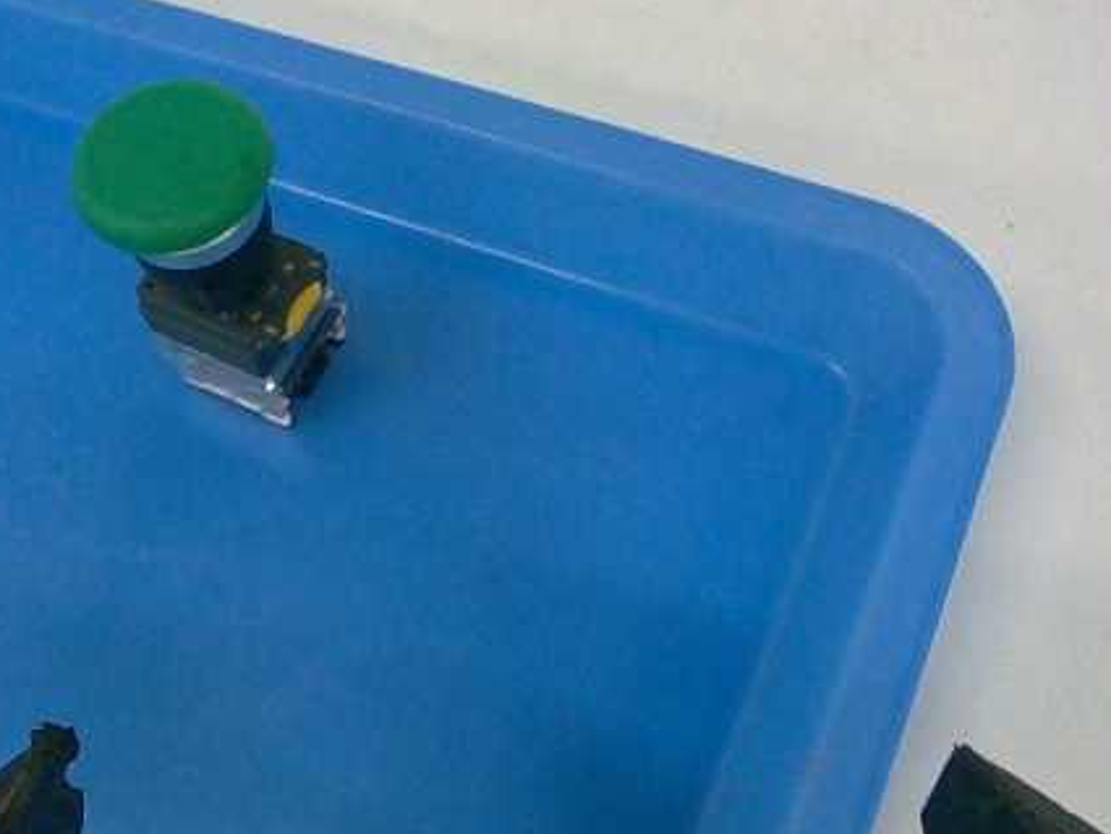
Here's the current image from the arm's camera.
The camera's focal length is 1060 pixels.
Q1. Camera distance of the tray at (539, 636)?
A1. It's roughly 23.3 centimetres from the lens.

Q2. The green button at (173, 160) less wide than 6.9 centimetres? Yes or no?
A2. Yes.

Q3. Tell me the distance from the camera to the green button at (173, 160).
A3. The depth is 19.5 centimetres.

